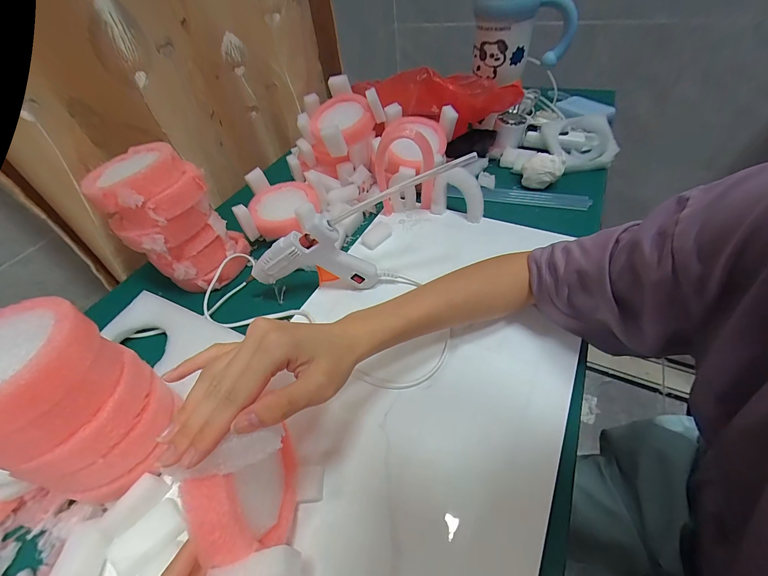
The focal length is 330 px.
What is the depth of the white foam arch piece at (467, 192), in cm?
47.2
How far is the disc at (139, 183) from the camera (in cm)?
36.8
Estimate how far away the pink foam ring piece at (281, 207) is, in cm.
49.0
